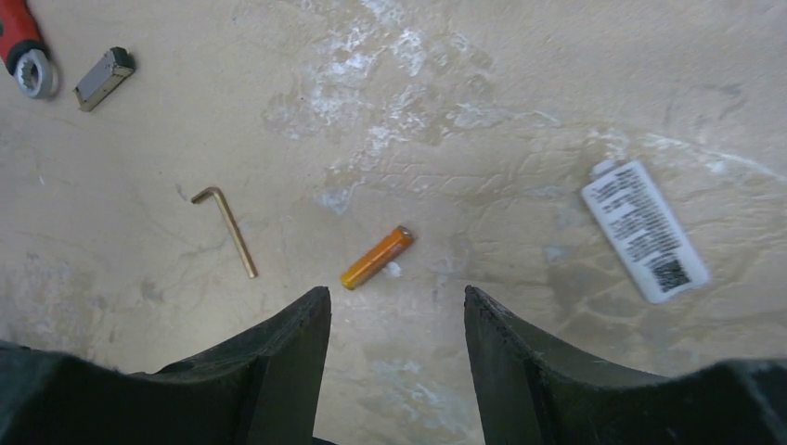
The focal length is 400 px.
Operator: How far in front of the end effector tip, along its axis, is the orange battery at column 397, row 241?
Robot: 4.5 centimetres
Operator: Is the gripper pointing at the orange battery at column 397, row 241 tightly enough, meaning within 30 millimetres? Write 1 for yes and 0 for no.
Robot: 1
